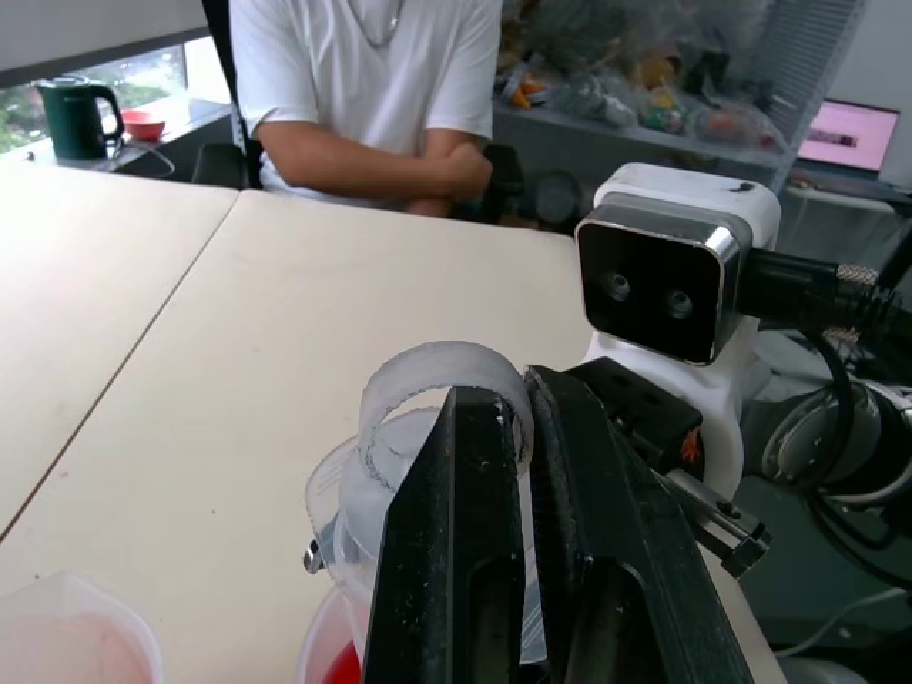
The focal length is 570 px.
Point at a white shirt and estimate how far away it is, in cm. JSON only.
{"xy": [371, 84], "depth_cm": 85.3}
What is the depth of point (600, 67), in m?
1.486
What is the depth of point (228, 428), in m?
0.343
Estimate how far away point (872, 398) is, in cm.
24.4
